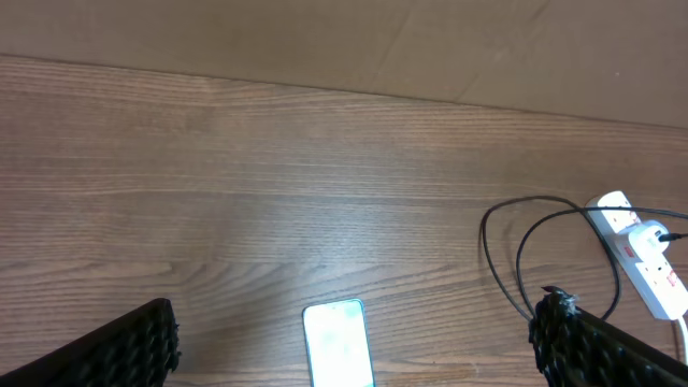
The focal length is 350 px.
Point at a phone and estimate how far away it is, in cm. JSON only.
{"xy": [340, 361], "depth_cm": 42.2}
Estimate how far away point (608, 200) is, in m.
0.56
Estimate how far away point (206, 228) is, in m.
0.43
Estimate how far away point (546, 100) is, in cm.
56.4
